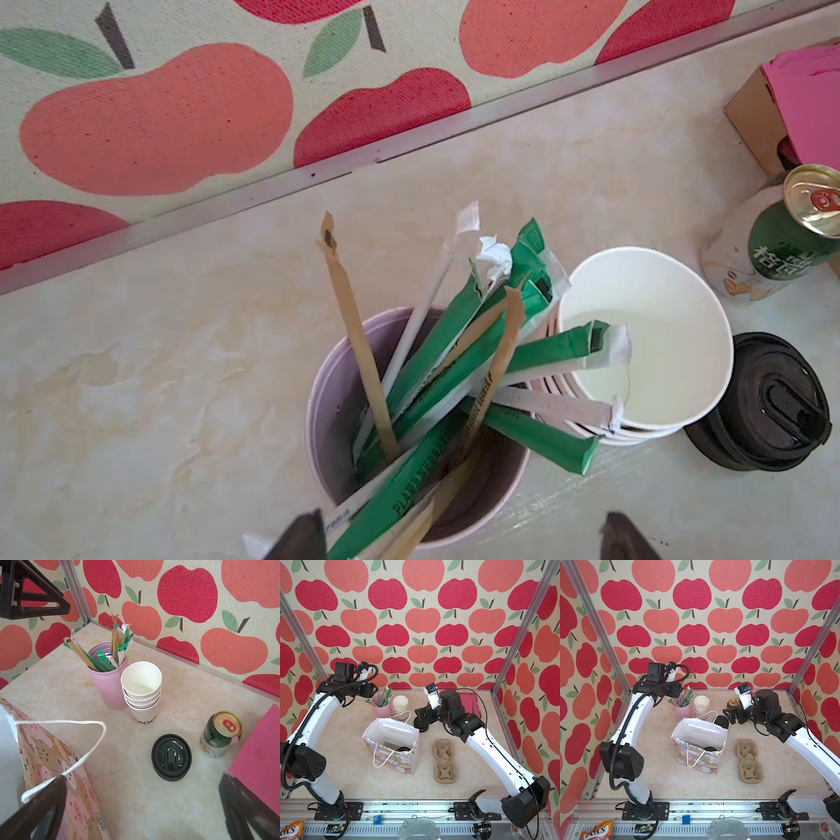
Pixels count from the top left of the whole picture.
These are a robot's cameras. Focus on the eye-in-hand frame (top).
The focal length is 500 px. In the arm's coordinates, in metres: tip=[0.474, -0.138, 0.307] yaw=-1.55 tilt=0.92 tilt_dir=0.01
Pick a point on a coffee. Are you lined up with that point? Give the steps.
Coffee: at (759, 402)
Going straight down, the gripper lands at: (448, 523)
Offset right in the picture ≈ 0.212 m
Offset up in the picture ≈ 0.067 m
Picture right, in the arm's axes = (cos(yaw), sin(yaw)) = (cos(-1.55), sin(-1.55)) = (0.021, -1.000)
Picture up, in the arm's axes = (-sin(yaw), cos(yaw)) = (1.000, 0.021)
Move = offset right × picture right + offset up × picture up = 0.212 × (0.021, -1.000) + 0.067 × (1.000, 0.021) = (0.071, -0.211) m
Goal = tip + move = (0.474, -0.138) + (0.071, -0.211) = (0.545, -0.349) m
Distance to move = √(0.071² + (-0.211)²) = 0.223 m
Lined up (within 0.02 m)? 0.223 ≥ 0.02, so no
